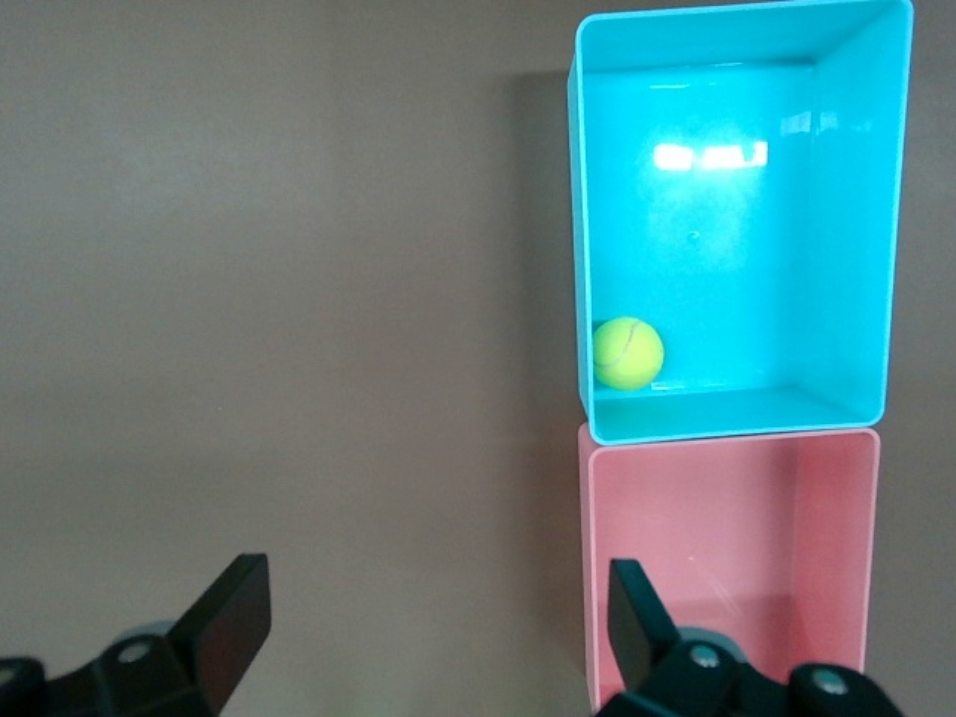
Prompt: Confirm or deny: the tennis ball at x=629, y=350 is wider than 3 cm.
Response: yes

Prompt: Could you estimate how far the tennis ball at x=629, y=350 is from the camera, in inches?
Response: About 19.6 in.

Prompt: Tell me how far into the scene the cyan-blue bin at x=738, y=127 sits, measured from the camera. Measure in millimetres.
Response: The depth is 524 mm.

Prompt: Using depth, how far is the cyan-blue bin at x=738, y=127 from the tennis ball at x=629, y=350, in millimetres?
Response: I get 232 mm.

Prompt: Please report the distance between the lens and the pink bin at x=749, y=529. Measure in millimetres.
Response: Looks like 596 mm.

